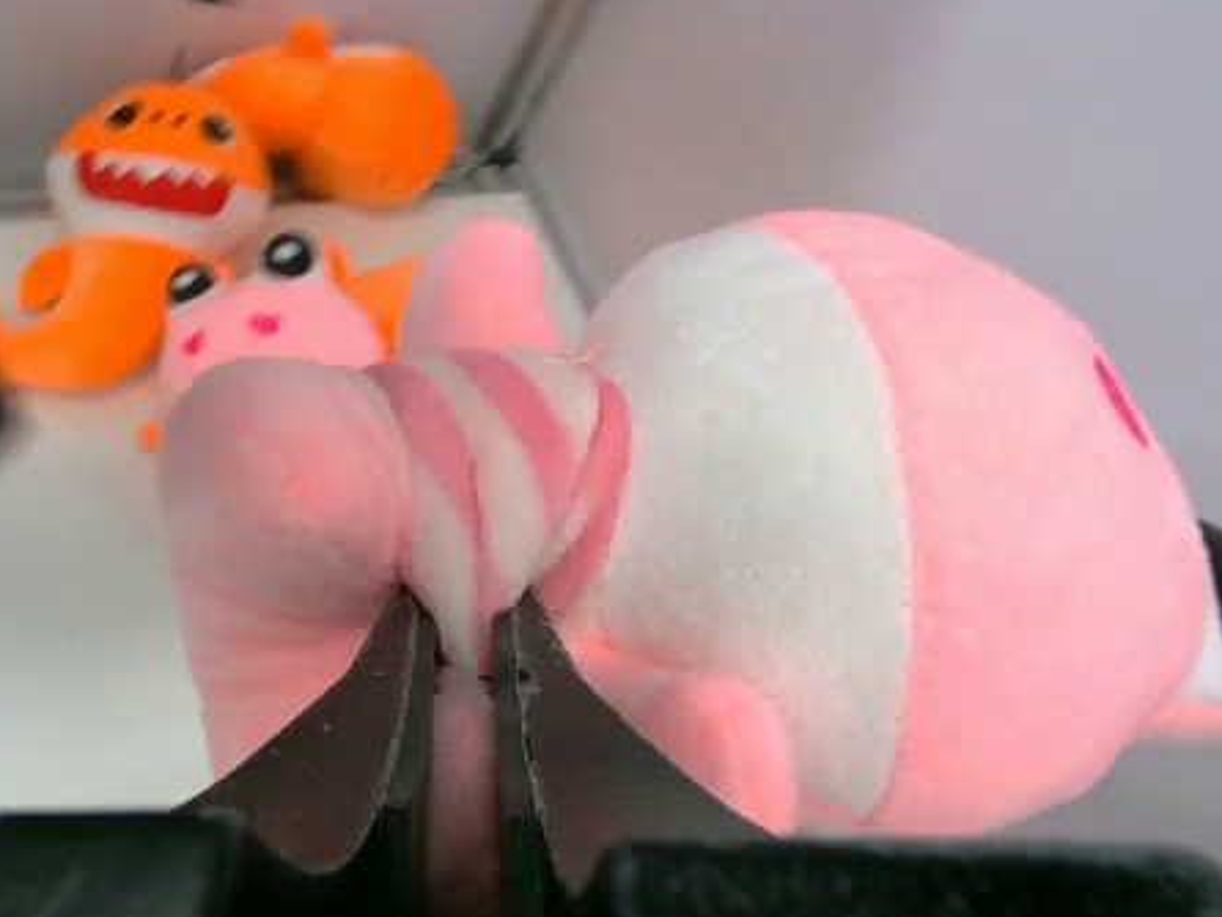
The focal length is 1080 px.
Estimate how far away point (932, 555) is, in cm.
13.4
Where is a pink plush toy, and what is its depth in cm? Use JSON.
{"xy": [838, 506], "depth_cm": 13.8}
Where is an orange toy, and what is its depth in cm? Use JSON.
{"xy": [363, 116], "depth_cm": 68.7}
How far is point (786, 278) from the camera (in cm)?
15.1
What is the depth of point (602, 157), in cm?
78.8
